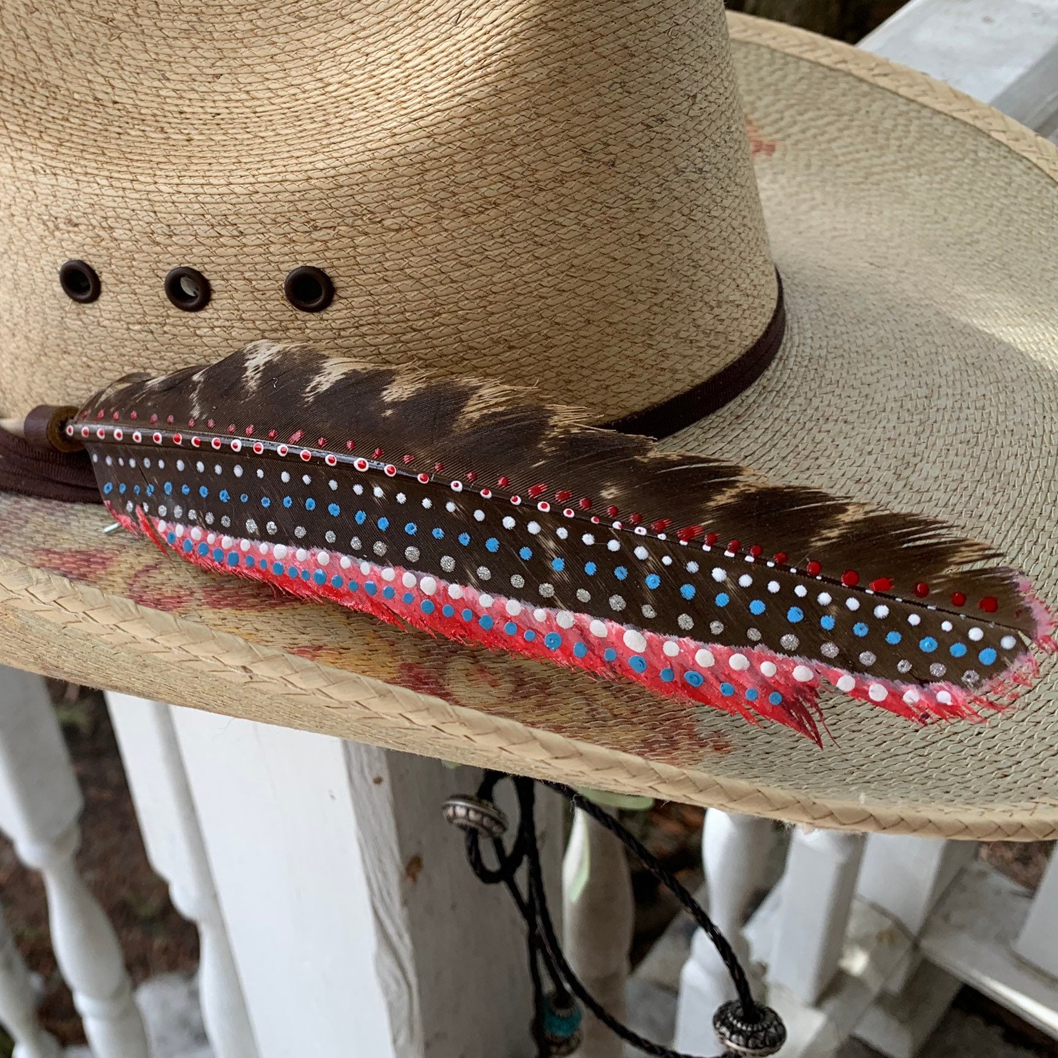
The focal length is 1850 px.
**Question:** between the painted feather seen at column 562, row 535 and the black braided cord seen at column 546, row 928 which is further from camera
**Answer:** The black braided cord

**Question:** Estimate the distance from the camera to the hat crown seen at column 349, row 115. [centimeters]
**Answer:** 38.5 centimetres

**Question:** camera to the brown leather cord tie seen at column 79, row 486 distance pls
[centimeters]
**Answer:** 41.9 centimetres

